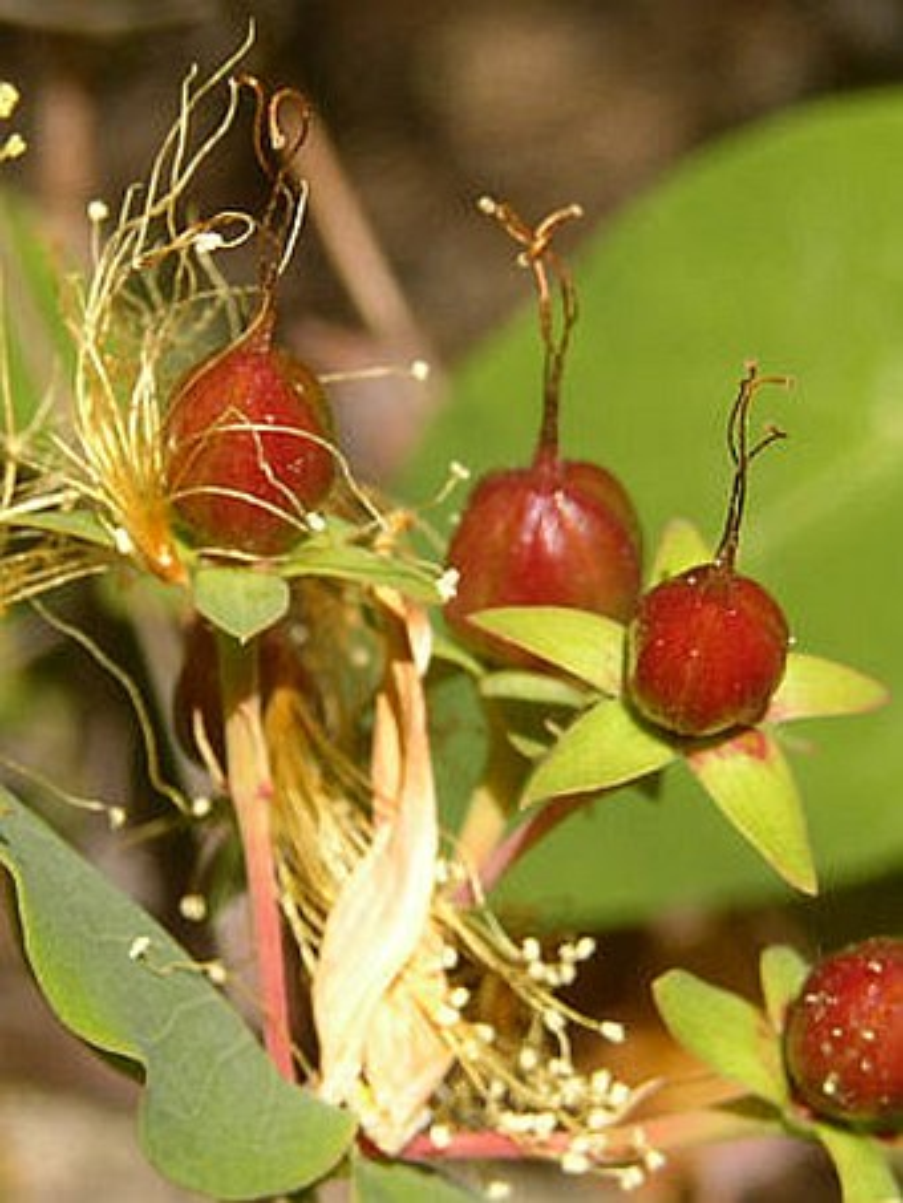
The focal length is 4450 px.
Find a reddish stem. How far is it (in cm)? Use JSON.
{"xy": [256, 837], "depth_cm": 20.7}
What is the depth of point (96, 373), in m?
0.21
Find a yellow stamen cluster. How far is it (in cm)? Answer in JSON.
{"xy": [455, 981], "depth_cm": 21.6}
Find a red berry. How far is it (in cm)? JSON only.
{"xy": [248, 447], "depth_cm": 20.1}
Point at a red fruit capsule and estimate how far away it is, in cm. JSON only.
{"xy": [543, 497], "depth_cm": 20.8}
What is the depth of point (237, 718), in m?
0.21
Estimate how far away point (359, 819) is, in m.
0.22
